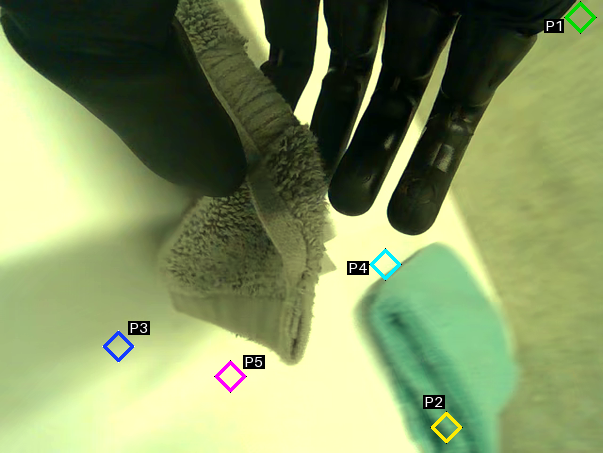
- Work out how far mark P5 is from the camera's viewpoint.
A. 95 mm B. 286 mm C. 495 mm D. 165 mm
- B.
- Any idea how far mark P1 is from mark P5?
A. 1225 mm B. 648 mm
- B.
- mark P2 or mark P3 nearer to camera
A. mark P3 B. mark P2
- A.
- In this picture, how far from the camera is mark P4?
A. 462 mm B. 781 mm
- A.
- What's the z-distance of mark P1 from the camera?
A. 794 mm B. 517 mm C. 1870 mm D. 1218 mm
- B.
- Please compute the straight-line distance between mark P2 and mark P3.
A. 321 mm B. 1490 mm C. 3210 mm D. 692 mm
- A.
